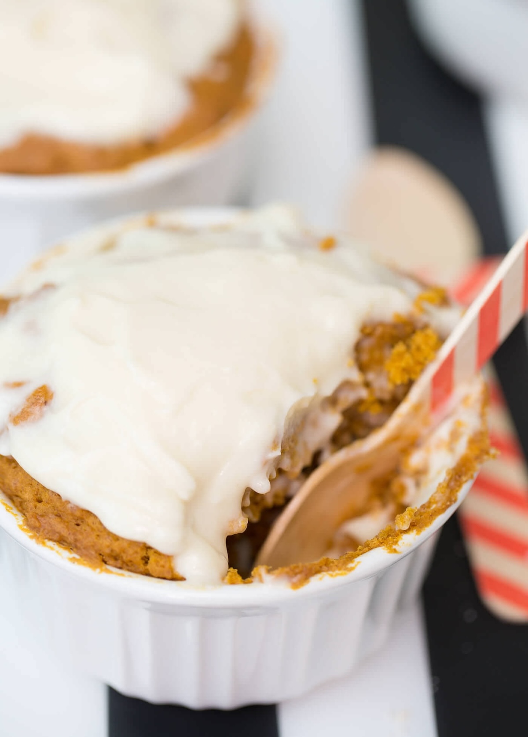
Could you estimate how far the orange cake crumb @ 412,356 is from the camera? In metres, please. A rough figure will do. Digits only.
0.21
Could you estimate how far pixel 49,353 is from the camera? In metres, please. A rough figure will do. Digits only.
0.20
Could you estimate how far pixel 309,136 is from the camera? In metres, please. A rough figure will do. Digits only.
0.32
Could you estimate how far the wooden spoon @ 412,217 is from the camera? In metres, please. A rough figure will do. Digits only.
0.30
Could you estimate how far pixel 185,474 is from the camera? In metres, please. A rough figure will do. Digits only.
0.20
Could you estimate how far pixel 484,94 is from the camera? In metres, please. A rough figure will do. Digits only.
0.33
